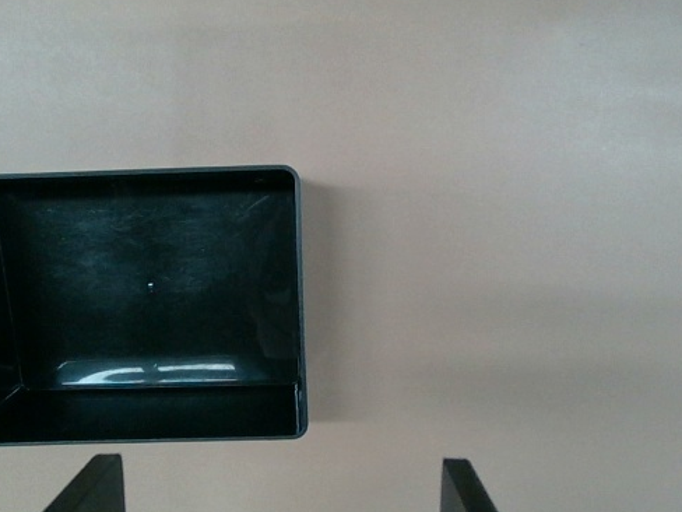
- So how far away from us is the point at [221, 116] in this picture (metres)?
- roughly 0.521 metres
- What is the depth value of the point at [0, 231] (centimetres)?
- roughly 52.8 centimetres
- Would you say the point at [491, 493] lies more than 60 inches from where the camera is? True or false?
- false
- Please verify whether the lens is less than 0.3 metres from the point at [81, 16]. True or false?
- false
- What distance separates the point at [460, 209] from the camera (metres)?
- roughly 0.545 metres
